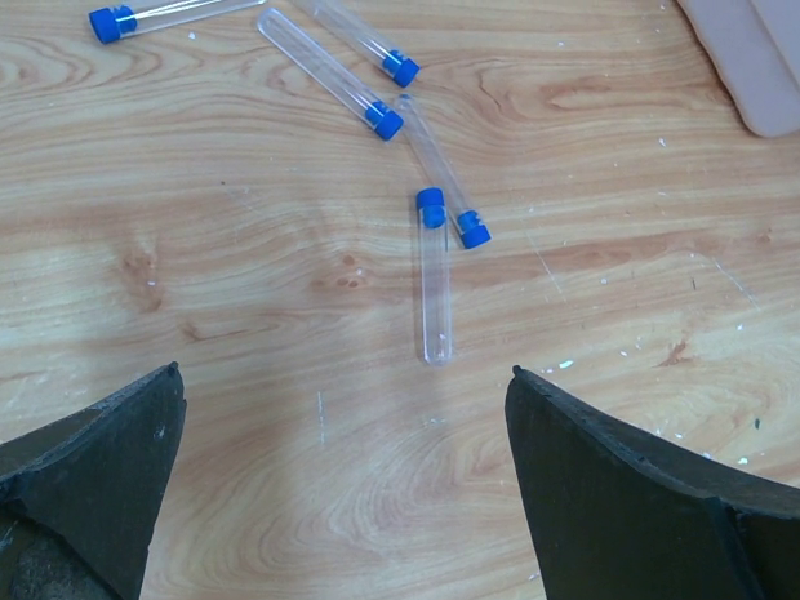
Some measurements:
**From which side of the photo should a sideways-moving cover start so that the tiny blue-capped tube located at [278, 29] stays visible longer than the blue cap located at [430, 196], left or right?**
Right

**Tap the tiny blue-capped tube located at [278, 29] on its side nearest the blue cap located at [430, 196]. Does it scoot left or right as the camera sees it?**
Left

